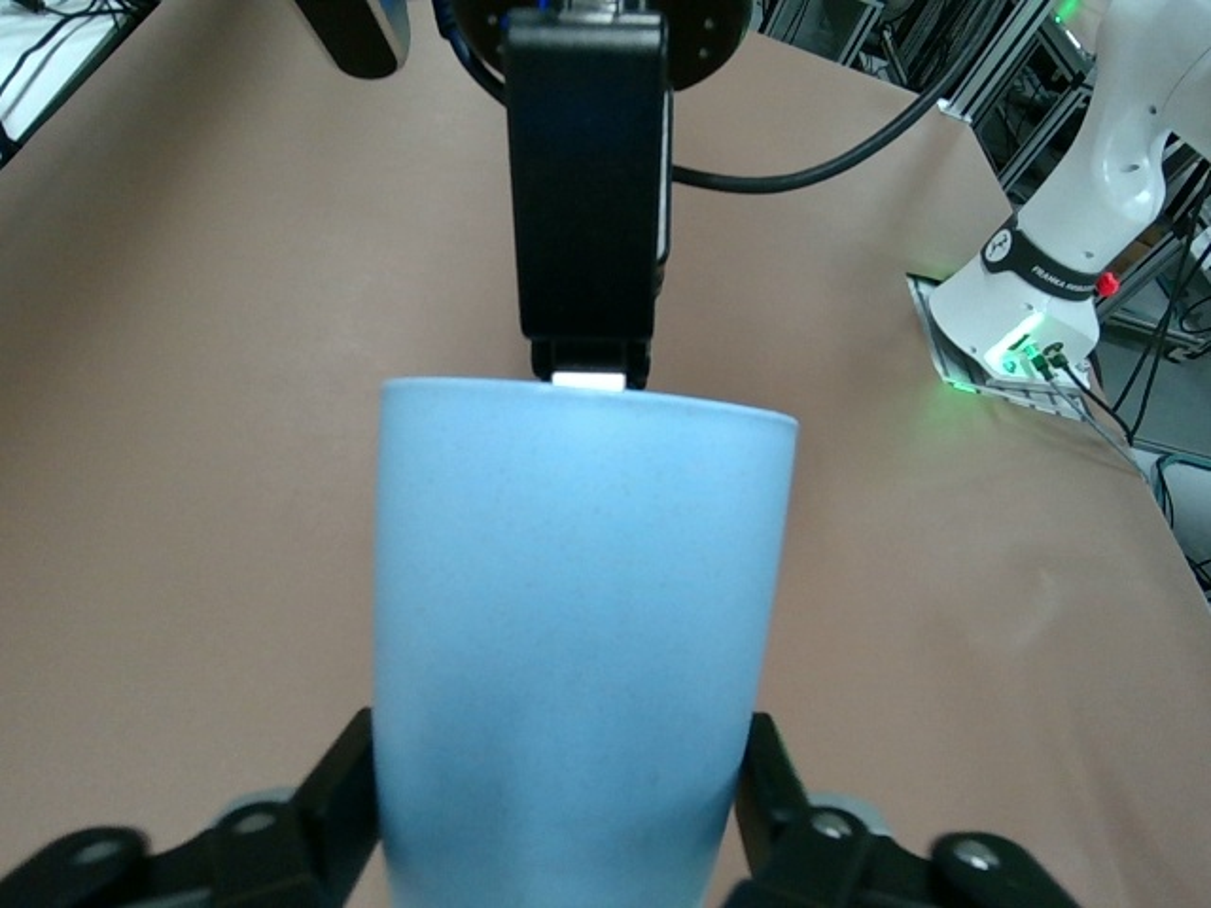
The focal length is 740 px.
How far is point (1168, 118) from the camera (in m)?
0.638
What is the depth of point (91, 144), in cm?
65.6
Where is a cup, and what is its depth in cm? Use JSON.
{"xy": [578, 547], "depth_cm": 10.7}
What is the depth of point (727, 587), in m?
0.117
